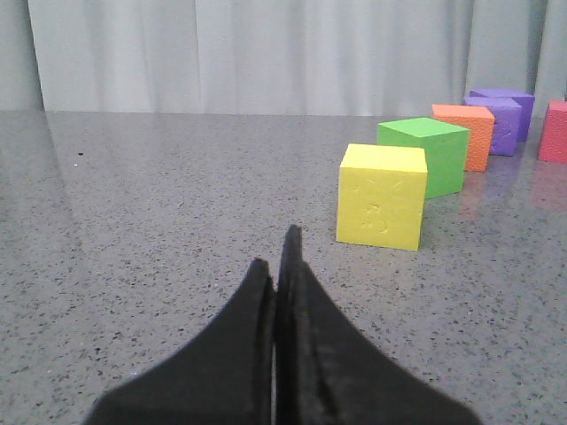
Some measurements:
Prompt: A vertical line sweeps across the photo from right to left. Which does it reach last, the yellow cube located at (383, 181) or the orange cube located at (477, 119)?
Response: The yellow cube.

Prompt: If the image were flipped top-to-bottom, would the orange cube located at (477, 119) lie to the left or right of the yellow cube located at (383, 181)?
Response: Right.

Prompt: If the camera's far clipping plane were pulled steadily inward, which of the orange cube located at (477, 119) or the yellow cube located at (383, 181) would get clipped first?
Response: The orange cube.

